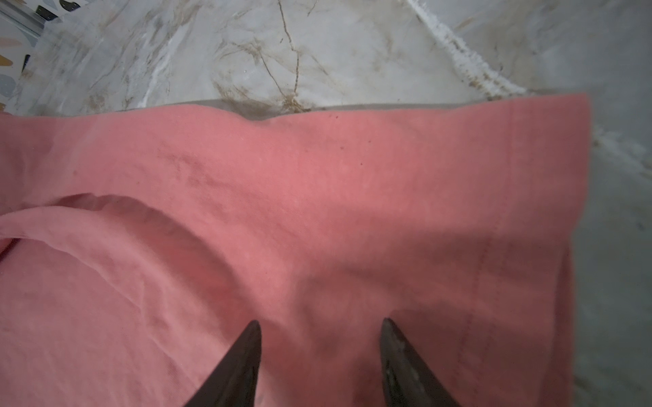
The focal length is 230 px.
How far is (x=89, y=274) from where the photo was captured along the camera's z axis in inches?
7.00

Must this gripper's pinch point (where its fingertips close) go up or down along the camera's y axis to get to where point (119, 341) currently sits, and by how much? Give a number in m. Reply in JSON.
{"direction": "down", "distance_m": 0.036}

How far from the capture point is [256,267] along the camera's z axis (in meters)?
0.124

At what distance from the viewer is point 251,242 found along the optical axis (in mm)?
128

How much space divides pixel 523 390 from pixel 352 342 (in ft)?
0.194

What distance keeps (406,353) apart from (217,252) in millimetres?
110

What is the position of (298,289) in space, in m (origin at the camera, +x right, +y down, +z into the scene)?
(-0.011, 0.040, 0.112)

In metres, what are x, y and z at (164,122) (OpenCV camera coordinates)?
(-0.126, -0.059, 0.184)

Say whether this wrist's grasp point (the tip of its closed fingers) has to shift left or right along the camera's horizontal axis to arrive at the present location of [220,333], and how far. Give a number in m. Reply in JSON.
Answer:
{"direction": "left", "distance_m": 0.051}

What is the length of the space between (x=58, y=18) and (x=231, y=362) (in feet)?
2.308

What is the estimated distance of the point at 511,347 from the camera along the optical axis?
8.0cm

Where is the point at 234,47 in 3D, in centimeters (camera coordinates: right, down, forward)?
(-7.3, -12.1, 19.3)

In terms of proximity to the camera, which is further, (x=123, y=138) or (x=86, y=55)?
(x=86, y=55)

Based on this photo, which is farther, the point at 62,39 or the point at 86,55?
the point at 62,39

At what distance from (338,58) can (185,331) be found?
0.176 metres

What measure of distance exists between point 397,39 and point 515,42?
0.057 metres

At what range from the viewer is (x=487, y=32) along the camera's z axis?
114mm

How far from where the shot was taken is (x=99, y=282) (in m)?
0.171

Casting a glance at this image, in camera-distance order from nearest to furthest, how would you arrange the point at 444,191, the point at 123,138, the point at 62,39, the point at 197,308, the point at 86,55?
1. the point at 444,191
2. the point at 197,308
3. the point at 123,138
4. the point at 86,55
5. the point at 62,39

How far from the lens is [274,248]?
122mm

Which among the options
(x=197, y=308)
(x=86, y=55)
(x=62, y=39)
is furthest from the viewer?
(x=62, y=39)

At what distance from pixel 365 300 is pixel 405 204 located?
1.75 inches

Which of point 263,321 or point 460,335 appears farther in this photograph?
point 263,321

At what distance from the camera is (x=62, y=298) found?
0.605 ft

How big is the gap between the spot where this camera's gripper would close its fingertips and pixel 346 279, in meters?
0.024

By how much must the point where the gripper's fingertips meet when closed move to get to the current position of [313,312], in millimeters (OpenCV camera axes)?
(-3, -1, 14)

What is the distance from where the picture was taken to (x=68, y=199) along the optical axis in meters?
0.221
